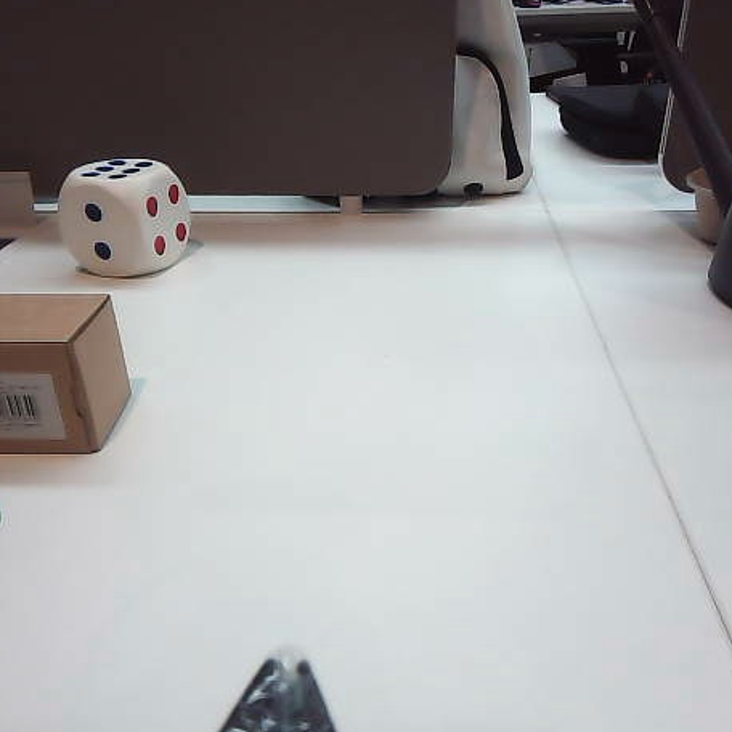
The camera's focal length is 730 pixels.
[request] Can I get the width of the large white die?
[reply] ~106 millimetres
[request] How far is the box at column 0, row 373 located from the large white die at column 126, row 215?
[reply] ~247 millimetres
[request] Check which of the box and the large white die is farther from the camera.
[reply] The large white die
